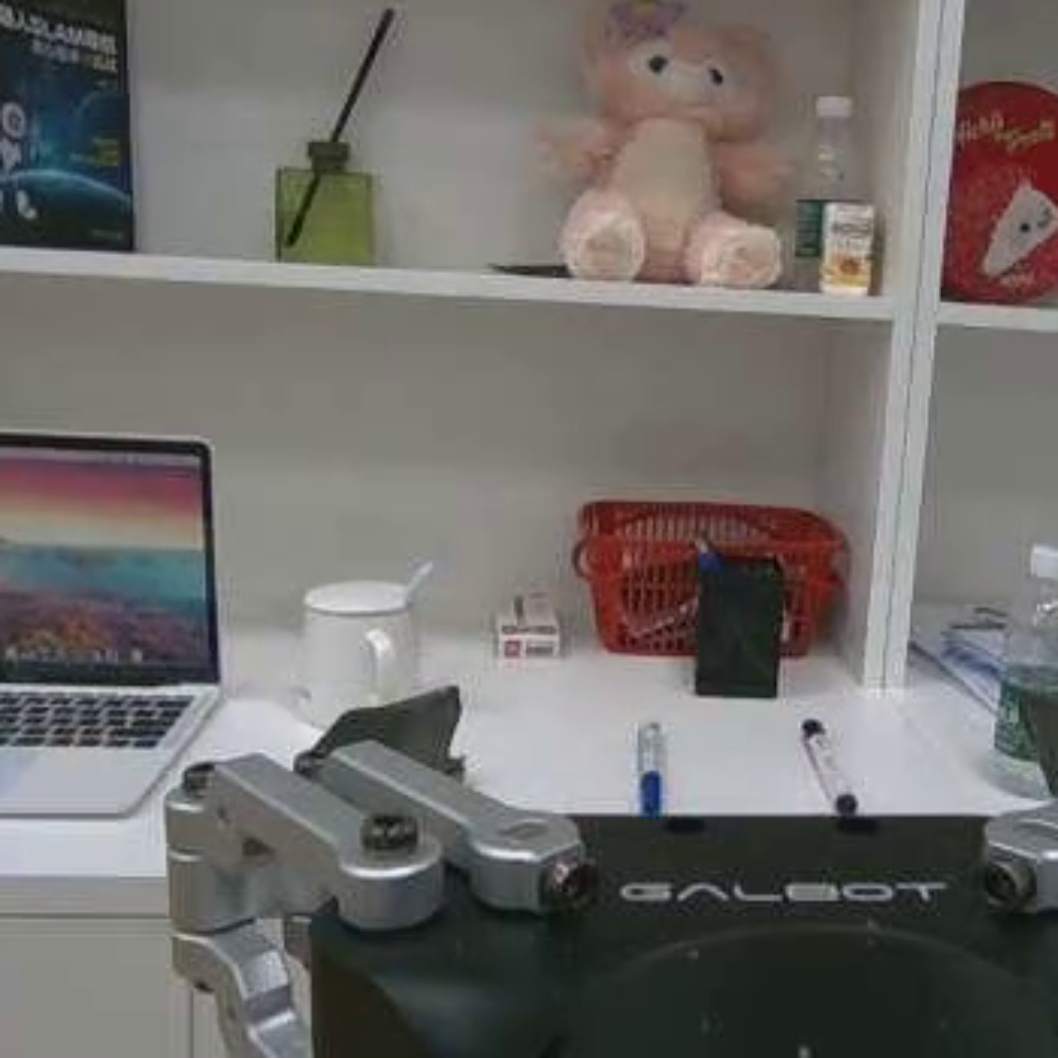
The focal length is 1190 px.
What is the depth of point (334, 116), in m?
1.157
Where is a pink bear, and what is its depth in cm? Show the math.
Pixel: (675, 167)
Opposite edges: (545, 136), (771, 148)
Span in the image = sqrt((771 - 545)^2 + (148 - 136)^2) = 226 px
Real span: about 21.3 cm
Depth = focal length * real span / span in the image = 1190 * 21.3 / 226 = 112.2 cm
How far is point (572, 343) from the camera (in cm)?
121.2
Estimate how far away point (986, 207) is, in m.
1.161
